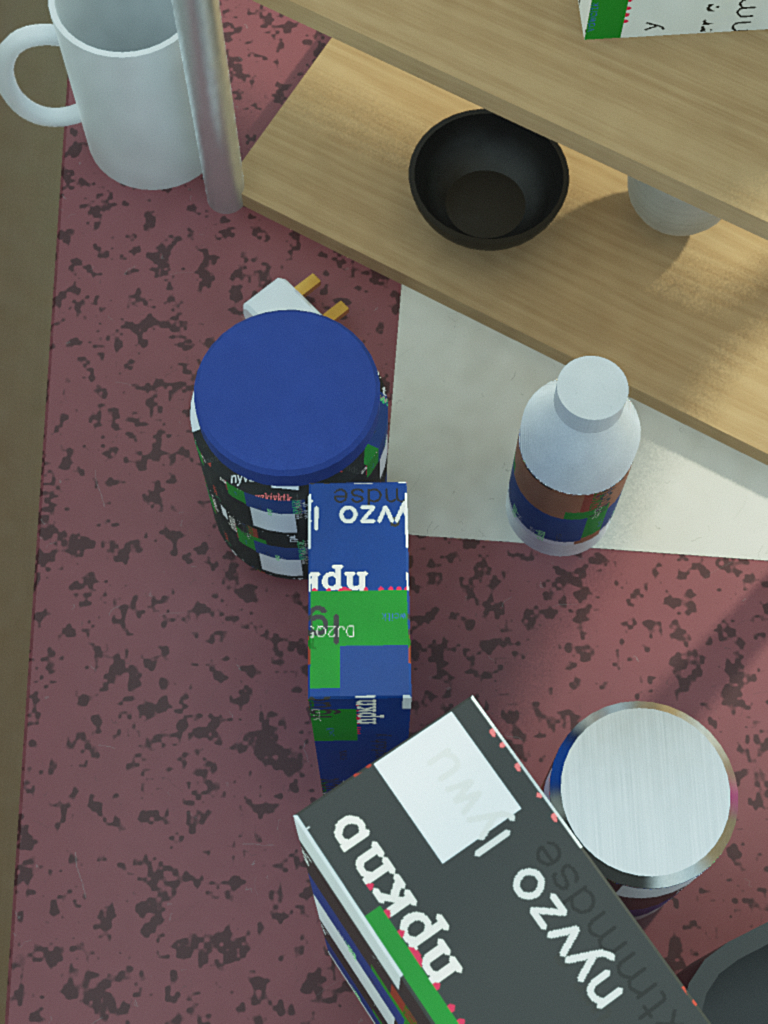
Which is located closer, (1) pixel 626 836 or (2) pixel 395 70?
(1) pixel 626 836

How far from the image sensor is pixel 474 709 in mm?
406

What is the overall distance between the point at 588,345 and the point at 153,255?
235 millimetres

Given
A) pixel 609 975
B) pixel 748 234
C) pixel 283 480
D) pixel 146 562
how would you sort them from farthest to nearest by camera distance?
pixel 748 234
pixel 146 562
pixel 283 480
pixel 609 975

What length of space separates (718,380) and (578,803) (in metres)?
0.272

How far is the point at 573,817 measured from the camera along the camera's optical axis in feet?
1.948

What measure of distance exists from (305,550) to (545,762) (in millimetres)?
149

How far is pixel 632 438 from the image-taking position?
0.669 metres

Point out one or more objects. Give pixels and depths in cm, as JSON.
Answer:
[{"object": "can", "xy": [645, 798], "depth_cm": 59.7}, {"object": "box", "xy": [358, 624], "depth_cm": 55.4}]

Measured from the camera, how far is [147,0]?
0.799 metres

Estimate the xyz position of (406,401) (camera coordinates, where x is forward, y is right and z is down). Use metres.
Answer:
(0.784, 0.012, -0.056)

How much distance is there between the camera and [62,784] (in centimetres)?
70.9

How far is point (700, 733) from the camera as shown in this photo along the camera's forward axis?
60.7cm

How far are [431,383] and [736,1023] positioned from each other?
338mm

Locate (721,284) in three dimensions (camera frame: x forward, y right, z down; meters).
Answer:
(0.798, 0.176, -0.118)

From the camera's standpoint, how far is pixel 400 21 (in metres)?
0.647

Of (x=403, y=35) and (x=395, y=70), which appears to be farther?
(x=395, y=70)

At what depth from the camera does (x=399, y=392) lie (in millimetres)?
786
